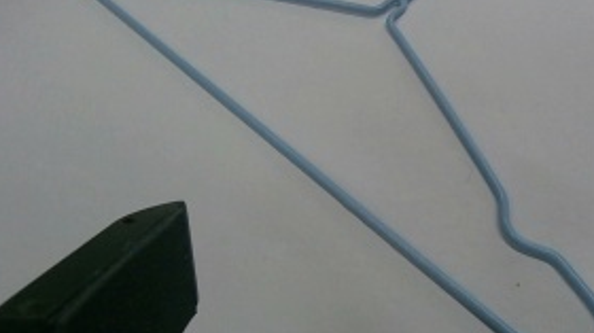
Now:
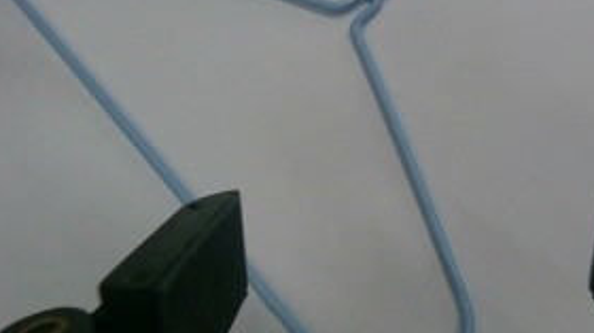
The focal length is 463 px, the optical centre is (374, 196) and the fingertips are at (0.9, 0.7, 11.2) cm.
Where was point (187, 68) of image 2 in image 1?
[267, 60]
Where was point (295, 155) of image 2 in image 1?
[356, 108]
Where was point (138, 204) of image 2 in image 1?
[238, 150]
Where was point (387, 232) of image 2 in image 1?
[431, 151]
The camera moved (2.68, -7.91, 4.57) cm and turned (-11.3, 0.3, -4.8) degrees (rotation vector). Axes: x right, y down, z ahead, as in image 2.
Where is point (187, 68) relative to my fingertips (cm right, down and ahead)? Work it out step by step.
In image 1: (267, 60)
Lens distortion: small
With the camera's turn undone = (267, 60) rotated by (11.3, -0.3, 4.8) degrees = (272, -57)
Shift in y = -57 - 68 = -125 px
Pixels from centre = -57 - 196 = -253 px
Depth = (focal length · move down - pixels from centre · move ahead) / shift = (463 · (-7.91) - (-253) · 4.57) / (-125) = (-3662.33 - (-1156.21)) / (-125) = -2506.12 / (-125) = 20.0 cm
Right of the camera = (x - centre x) · depth / focal length = (187 - 374) · 20.0 / 463 = -8.1 cm
Down from the camera = (y - centre y) · depth / focal length = (68 - 196) · 20.0 / 463 = -5.5 cm
Offset = (right, down, depth) - fingertips = (-8.1, -5.5, 20.0) - (0.9, 0.7, 11.2) = (-9.0, -6.2, 8.8) cm
Between the fingers? no
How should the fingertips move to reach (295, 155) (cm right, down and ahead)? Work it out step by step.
In image 1: (356, 108)
Lens distortion: small
With the camera's turn undone = (356, 108) rotated by (11.3, -0.3, 4.8) degrees = (364, 7)
Shift in y = 7 - 155 = -148 px
Pixels from centre = 7 - 196 = -189 px
Depth = (focal length · move down - pixels from centre · move ahead) / shift = (463 · (-7.91) - (-189) · 4.57) / (-148) = (-3662.33 - (-863.73)) / (-148) = -2798.6 / (-148) = 18.9 cm
Right of the camera = (x - centre x) · depth / focal length = (295 - 374) · 18.9 / 463 = -3.2 cm
Down from the camera = (y - centre y) · depth / focal length = (155 - 196) · 18.9 / 463 = -1.7 cm
Offset = (right, down, depth) - fingertips = (-3.2, -1.7, 18.9) - (0.9, 0.7, 11.2) = (-4.1, -2.4, 7.7) cm
Between the fingers? no
